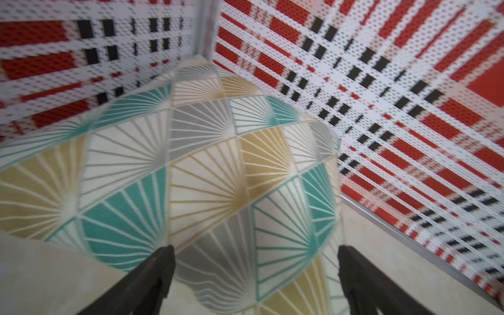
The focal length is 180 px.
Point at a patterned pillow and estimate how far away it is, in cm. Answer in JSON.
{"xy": [195, 165], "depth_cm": 16.5}
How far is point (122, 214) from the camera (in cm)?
14.4
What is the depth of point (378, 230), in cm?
45.0
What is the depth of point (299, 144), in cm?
24.3
